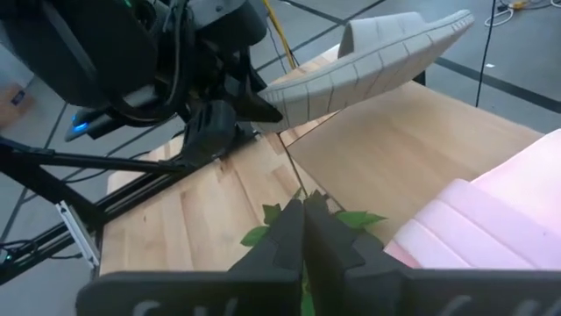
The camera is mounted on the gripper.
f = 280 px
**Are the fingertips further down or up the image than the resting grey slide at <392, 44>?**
Down

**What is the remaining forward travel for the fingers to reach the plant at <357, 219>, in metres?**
0.12 metres

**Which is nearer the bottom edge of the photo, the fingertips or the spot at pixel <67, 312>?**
The spot at pixel <67, 312>

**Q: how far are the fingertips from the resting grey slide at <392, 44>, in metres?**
0.25 metres

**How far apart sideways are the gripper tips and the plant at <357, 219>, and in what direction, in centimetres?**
Right: 6 centimetres

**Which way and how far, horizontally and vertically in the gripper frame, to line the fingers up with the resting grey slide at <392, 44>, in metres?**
Right: 0.10 metres, then up: 0.07 metres

